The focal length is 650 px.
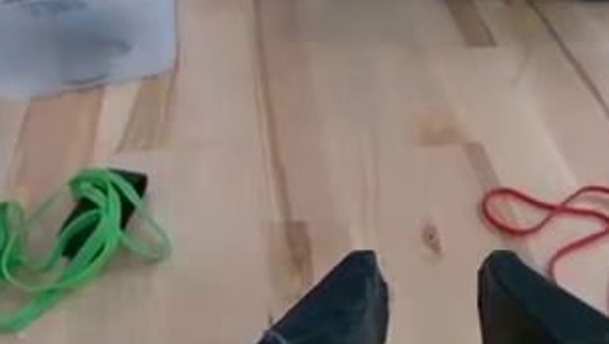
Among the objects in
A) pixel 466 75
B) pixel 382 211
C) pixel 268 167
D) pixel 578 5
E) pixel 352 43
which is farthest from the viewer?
pixel 578 5

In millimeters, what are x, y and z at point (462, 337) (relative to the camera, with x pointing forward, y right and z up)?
(281, 70, -73)

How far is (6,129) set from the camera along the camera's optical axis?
0.390 meters

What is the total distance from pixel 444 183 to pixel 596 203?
8.3 centimetres

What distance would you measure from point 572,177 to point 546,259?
0.211 ft

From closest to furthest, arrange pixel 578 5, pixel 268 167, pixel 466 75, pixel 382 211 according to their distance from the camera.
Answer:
1. pixel 382 211
2. pixel 268 167
3. pixel 466 75
4. pixel 578 5

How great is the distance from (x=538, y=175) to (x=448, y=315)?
11.0 centimetres

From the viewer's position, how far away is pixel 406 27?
46.6 cm

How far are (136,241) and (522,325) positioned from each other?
0.270 metres

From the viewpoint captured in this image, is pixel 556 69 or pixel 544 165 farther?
pixel 556 69

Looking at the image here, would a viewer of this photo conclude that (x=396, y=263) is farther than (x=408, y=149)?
No

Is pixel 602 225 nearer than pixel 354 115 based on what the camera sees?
Yes

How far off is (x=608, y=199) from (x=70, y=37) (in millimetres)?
314

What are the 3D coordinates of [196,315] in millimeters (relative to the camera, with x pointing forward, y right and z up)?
(296, -47, -63)

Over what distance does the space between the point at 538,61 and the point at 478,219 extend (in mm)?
159

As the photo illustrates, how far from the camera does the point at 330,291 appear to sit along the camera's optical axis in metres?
0.088

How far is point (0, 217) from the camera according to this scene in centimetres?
33.1

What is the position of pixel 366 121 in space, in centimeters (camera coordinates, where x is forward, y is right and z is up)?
(38.9, 3.8, 3.1)

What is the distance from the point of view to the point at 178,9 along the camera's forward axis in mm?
487

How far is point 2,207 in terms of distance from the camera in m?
0.334

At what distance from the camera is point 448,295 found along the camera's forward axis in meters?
0.298

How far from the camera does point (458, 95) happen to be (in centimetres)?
40.6

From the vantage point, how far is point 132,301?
30.2cm
